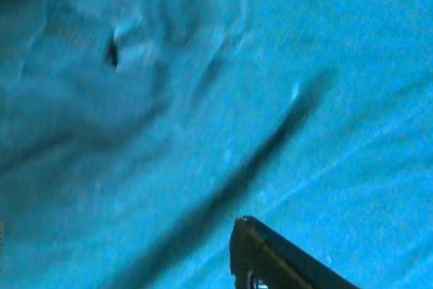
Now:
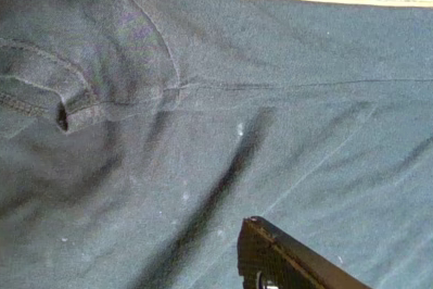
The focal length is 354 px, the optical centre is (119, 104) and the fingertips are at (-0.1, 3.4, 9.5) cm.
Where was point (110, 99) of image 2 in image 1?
[166, 38]
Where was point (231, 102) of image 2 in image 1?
[293, 57]
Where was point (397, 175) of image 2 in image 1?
out of view
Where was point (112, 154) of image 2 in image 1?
[158, 100]
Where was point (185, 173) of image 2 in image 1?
[231, 129]
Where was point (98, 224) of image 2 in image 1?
[134, 173]
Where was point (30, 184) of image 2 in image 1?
[70, 122]
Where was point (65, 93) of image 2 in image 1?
[118, 27]
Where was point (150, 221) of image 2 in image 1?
[188, 175]
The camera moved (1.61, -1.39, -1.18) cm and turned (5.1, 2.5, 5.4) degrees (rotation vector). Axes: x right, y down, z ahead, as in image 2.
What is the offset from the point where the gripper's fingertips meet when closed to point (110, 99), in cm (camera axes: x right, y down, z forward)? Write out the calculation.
In image 1: (166, 38)
Lens distortion: small
With the camera's turn undone = (166, 38) rotated by (-5.1, -2.5, -5.4) degrees = (145, 67)
Disparity in x = 145 - 110 = 35 px
Pixels from centre = 145 - 119 = 26 px
Depth = (focal length × move right - pixels from centre × move ahead) / disparity = (354 × 1.61 - 26 × (-1.18)) / 35 = (569.94 - (-30.68)) / 35 = 600.62 / 35 = 17.2 cm
Right of the camera = (x - centre x) × depth / focal length = (110 - 119) × 17.2 / 354 = -0.4 cm
Down from the camera = (y - centre y) × depth / focal length = (99 - 104) × 17.2 / 354 = -0.2 cm
Offset = (right, down, depth) - fingertips = (-0.4, -0.2, 17.2) - (-0.1, 3.4, 9.5) = (-0.3, -3.6, 7.7) cm
Would closing now pinch that exact spot? no
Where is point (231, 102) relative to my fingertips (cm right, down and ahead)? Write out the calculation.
In image 1: (293, 57)
Lens distortion: small
With the camera's turn undone = (293, 57) rotated by (-5.1, -2.5, -5.4) degrees = (269, 74)
Disparity in x = 269 - 231 = 38 px
Pixels from centre = 269 - 119 = 150 px
Depth = (focal length × move right - pixels from centre × move ahead) / disparity = (354 × 1.61 - 150 × (-1.18)) / 38 = (569.94 - (-177)) / 38 = 746.94 / 38 = 19.7 cm
Right of the camera = (x - centre x) × depth / focal length = (231 - 119) × 19.7 / 354 = 6.2 cm
Down from the camera = (y - centre y) × depth / focal length = (102 - 104) × 19.7 / 354 = -0.1 cm
Offset = (right, down, depth) - fingertips = (6.2, -0.1, 19.7) - (-0.1, 3.4, 9.5) = (6.3, -3.5, 10.2) cm
Would closing now pinch that exact spot? no
